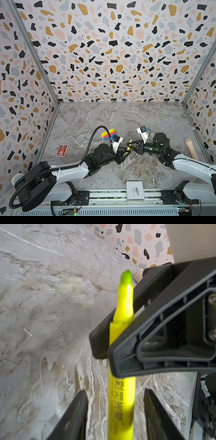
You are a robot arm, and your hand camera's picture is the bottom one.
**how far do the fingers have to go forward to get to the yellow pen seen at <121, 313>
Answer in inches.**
Approximately 0.6 in.

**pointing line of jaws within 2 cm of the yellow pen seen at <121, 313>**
no

